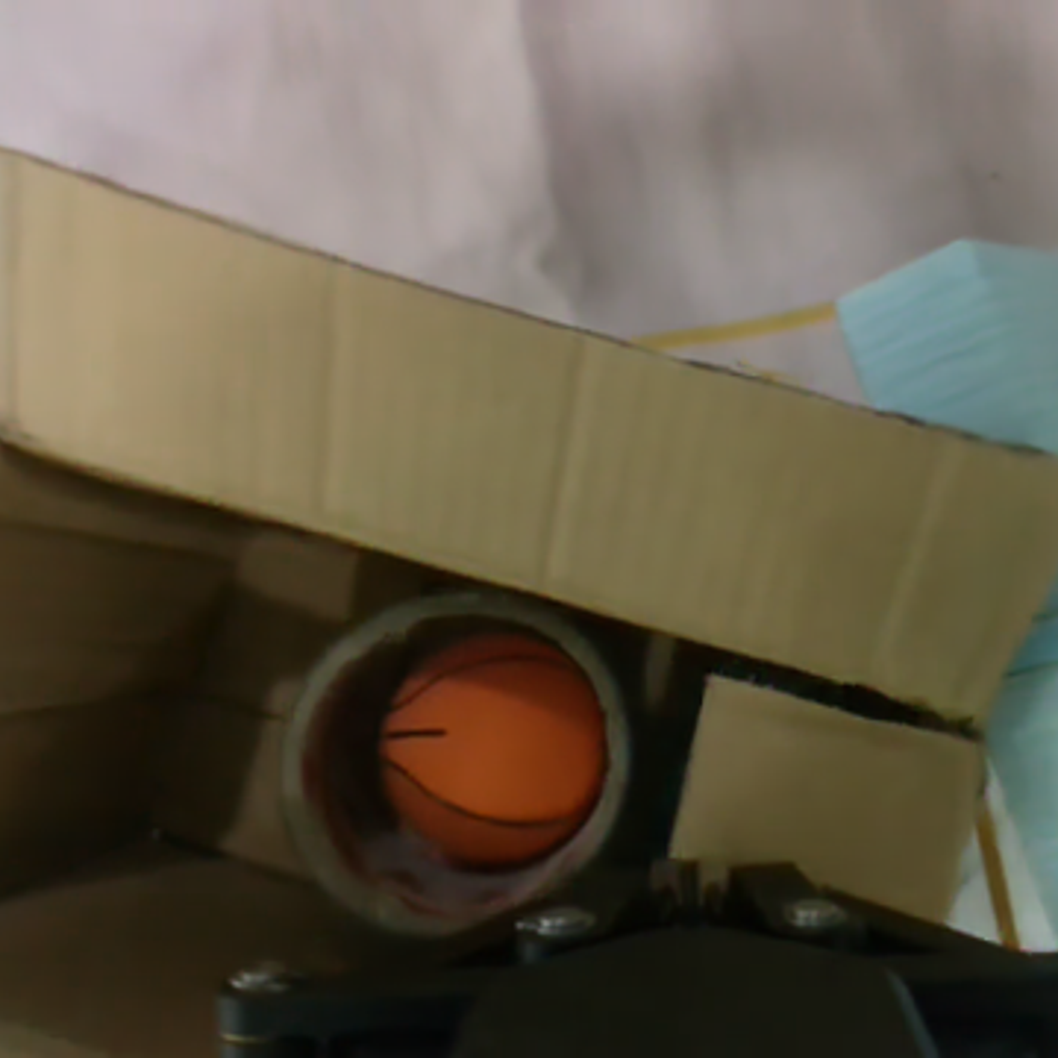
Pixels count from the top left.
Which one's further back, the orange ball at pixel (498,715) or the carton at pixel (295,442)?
the orange ball
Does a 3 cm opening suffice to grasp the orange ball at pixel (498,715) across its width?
no
